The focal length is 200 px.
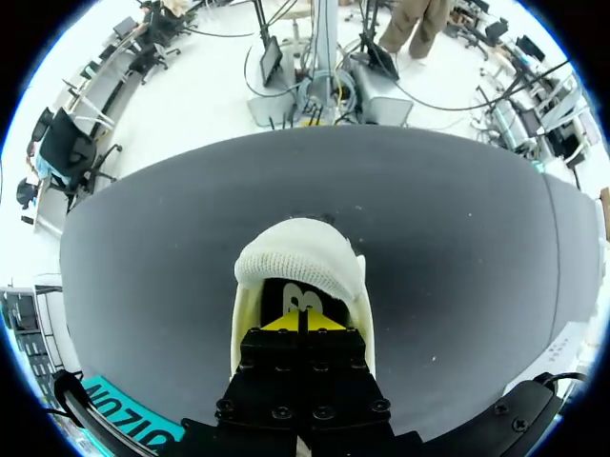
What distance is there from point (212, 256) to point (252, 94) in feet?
2.774

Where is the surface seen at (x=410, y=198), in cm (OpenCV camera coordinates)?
(10.5, -3.5, 18.0)

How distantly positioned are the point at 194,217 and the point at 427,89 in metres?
1.768

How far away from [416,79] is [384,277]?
177.6cm

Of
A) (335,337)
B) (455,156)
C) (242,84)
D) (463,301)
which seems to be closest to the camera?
(335,337)

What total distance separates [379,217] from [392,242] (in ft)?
0.085

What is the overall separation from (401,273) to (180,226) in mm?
235

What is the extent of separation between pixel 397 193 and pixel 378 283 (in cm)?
8.9

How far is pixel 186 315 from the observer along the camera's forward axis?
0.179m

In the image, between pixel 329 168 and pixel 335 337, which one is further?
pixel 329 168

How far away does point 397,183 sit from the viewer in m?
0.183

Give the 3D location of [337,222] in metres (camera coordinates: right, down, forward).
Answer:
(0.030, -0.011, 0.182)

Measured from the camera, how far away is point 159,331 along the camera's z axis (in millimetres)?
178

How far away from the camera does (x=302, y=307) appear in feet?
0.416

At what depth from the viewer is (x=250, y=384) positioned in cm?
5.6

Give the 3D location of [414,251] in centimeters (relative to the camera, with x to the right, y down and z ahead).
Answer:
(10.3, 1.7, 17.2)

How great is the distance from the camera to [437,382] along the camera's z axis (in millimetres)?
144

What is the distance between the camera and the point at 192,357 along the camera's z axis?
17.0 centimetres

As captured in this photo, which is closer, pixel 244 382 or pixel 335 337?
pixel 244 382

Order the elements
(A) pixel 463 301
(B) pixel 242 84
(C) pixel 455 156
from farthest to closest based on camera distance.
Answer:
1. (B) pixel 242 84
2. (C) pixel 455 156
3. (A) pixel 463 301

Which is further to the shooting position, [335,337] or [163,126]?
[163,126]

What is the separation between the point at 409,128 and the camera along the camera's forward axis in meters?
0.193

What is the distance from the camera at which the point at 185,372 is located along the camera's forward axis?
0.168 metres
